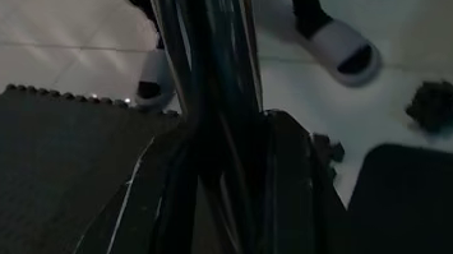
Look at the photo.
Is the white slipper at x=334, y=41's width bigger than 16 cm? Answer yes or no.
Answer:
No
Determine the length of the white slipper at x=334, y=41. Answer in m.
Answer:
Approx. 0.139 m
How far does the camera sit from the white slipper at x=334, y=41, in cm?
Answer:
Approx. 96.9 cm
